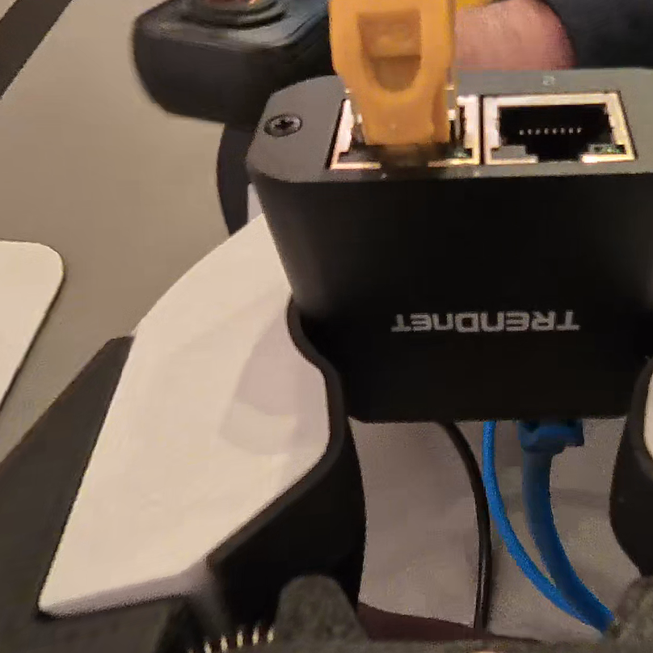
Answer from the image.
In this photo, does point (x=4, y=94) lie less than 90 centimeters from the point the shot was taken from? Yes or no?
Yes.
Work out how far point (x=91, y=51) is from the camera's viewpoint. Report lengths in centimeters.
55.4
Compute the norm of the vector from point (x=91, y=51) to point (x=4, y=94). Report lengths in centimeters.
6.9
